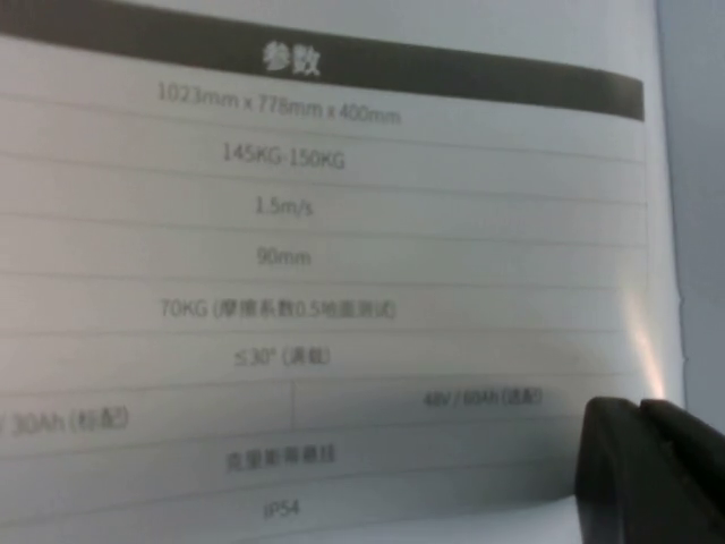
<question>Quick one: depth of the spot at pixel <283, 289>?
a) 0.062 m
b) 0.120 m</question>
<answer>b</answer>
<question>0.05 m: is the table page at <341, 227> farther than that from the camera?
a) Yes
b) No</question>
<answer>a</answer>
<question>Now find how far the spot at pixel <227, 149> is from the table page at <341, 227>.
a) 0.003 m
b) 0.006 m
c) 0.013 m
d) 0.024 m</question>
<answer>d</answer>
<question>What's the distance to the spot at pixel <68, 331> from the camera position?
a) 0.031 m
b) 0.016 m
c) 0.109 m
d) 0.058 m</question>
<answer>c</answer>
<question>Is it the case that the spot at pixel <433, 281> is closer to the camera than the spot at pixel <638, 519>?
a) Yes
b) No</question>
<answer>b</answer>
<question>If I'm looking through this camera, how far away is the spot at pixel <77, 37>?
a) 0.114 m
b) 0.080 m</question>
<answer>a</answer>
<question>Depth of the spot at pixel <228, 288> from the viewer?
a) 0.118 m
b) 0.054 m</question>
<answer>a</answer>
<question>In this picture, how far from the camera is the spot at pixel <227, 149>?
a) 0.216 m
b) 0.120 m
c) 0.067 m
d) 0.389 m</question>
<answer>b</answer>
